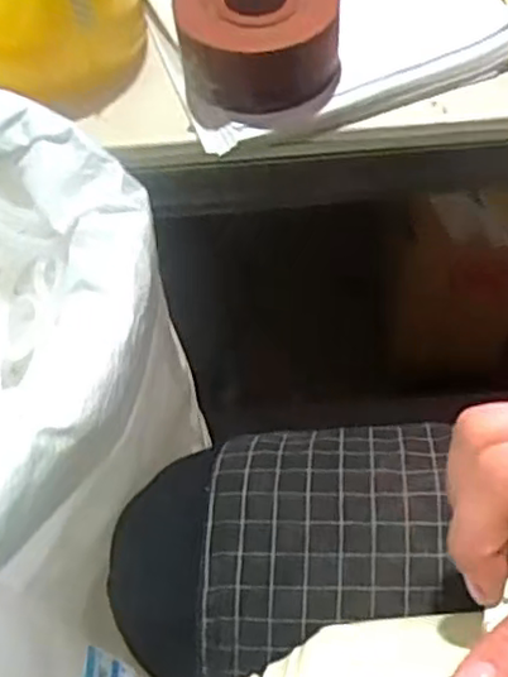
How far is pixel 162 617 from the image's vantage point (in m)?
0.385

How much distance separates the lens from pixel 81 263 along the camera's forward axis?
0.397m

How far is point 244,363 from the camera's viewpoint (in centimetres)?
120.9

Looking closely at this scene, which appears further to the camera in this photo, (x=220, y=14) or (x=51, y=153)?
(x=220, y=14)

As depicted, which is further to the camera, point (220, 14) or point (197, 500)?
point (220, 14)

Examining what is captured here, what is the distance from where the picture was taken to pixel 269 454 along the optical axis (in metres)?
0.395

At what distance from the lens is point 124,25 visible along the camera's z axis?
1.785ft

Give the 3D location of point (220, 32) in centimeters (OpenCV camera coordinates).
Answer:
(-1.8, -17.4, 46.7)

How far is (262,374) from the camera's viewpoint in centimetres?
122.1

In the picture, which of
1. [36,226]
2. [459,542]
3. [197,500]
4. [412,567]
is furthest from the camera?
[36,226]

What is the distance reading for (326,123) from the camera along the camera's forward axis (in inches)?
19.63

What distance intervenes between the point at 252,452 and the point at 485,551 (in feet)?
0.567

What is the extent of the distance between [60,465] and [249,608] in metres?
0.105

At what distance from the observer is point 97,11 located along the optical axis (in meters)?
0.515

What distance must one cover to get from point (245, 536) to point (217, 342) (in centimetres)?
83.1

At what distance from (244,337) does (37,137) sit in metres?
0.773

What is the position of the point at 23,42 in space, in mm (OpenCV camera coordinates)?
(-143, -183, 517)

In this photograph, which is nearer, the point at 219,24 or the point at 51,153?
the point at 51,153

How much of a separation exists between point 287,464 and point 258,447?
2.1cm

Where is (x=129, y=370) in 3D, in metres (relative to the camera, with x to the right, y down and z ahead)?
(-0.056, 0.015, 0.362)

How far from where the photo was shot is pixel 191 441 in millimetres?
505

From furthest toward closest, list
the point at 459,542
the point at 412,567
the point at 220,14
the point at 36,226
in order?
the point at 220,14, the point at 36,226, the point at 412,567, the point at 459,542

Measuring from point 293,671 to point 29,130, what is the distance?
0.301 m
